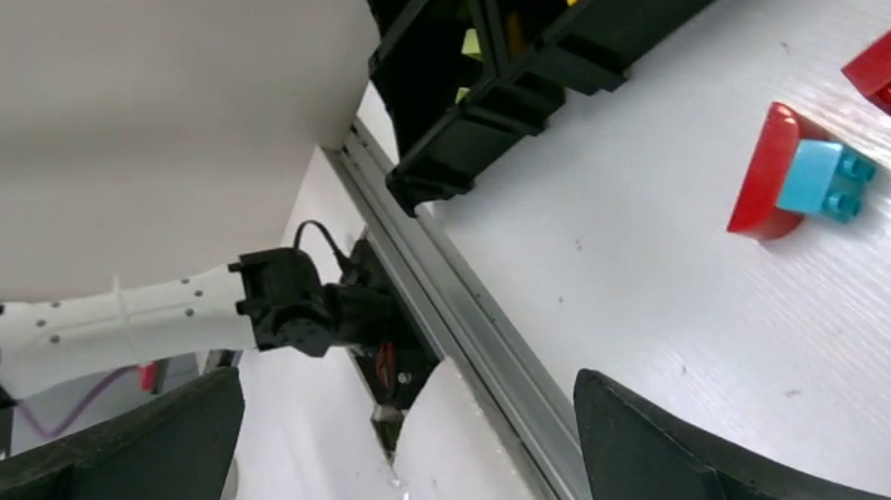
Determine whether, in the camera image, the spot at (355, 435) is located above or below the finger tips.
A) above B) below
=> B
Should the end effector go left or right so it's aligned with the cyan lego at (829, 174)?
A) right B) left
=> A
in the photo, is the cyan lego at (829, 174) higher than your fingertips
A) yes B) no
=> A
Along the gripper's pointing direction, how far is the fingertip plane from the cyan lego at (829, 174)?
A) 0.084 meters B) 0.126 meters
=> B
